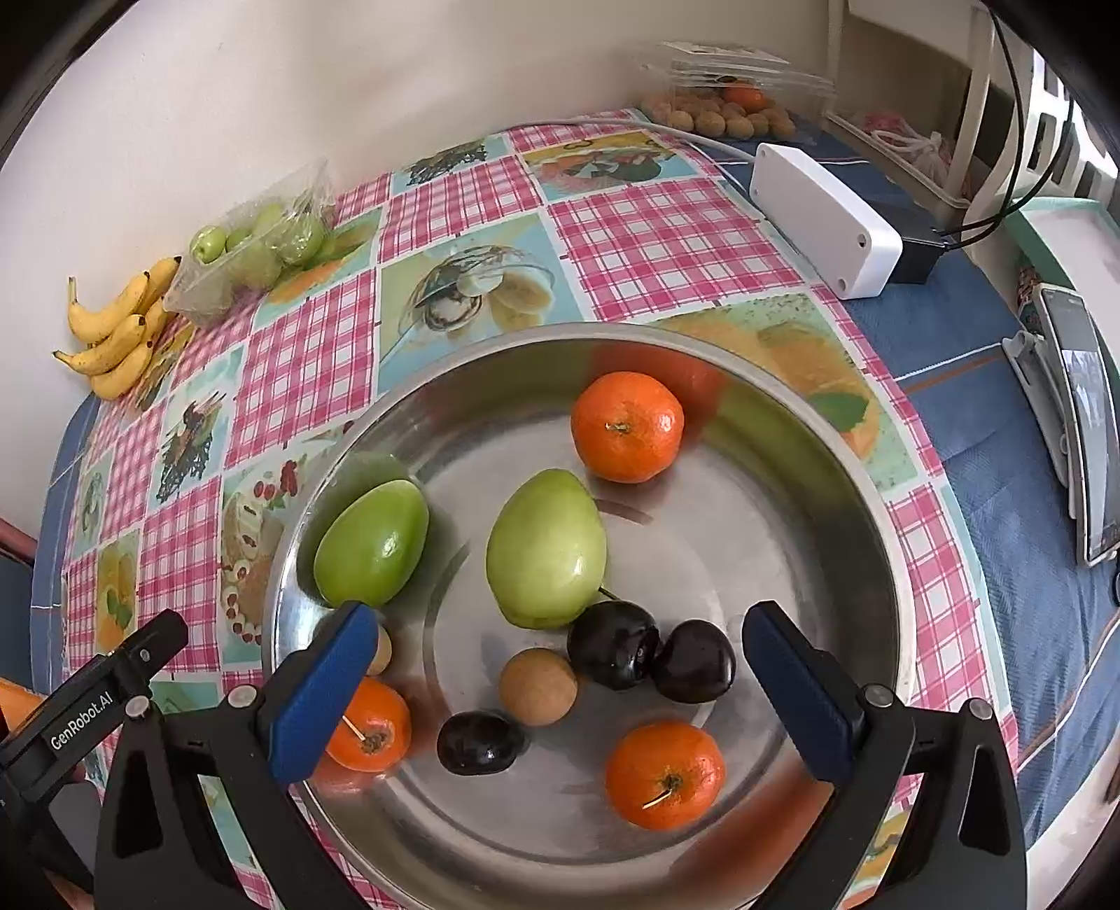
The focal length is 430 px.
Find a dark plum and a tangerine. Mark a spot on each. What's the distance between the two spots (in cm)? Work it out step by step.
Dark plum: at (612, 640), depth ~ 12.3 cm
Tangerine: at (628, 421), depth ~ 13.9 cm
Gap in the image plane ~ 6.8 cm
Depth gap = 13.9 - 12.3 = 1.6 cm
Distance = sqrt(gap in the image plane**2 + depth gap**2) = sqrt(6.8**2 + 1.6**2) = 7.0 cm
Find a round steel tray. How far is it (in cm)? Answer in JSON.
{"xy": [764, 507], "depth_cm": 14.7}
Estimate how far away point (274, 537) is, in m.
0.189
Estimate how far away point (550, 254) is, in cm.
22.7
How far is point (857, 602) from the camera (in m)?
0.115
